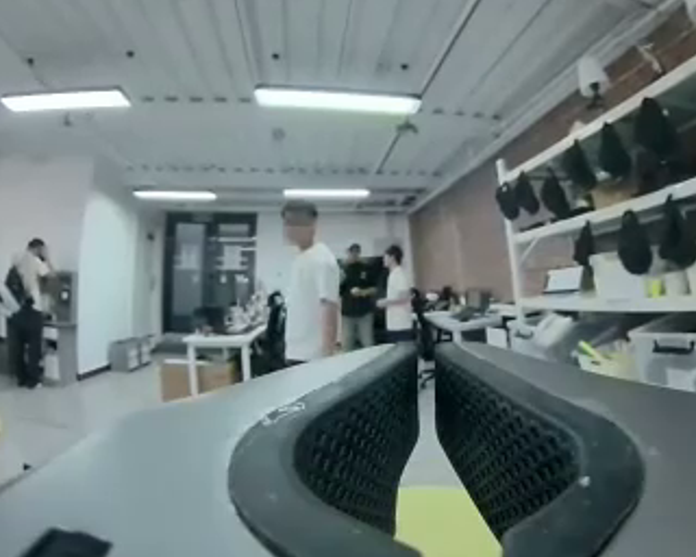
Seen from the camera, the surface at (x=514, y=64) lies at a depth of 2.04 meters.
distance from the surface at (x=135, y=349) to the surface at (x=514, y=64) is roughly 5.90 meters
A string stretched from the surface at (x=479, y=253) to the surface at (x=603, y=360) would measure 2.63 meters.
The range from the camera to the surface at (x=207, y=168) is 4.51 meters.
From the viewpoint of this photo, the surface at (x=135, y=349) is 4.74 meters away.
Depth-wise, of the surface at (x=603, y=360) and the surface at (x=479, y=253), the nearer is the surface at (x=603, y=360).
